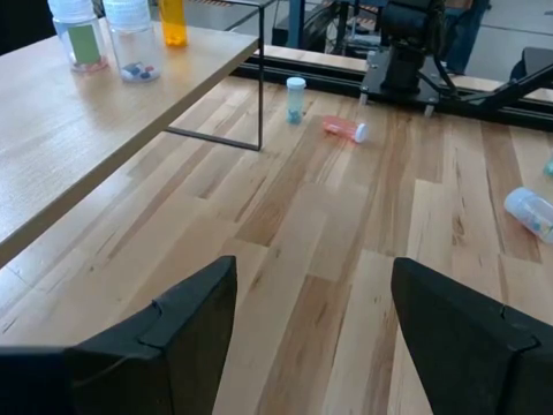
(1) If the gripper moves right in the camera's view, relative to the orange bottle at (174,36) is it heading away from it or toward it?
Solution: Away from it.
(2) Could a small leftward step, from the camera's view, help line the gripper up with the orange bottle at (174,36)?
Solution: Yes.
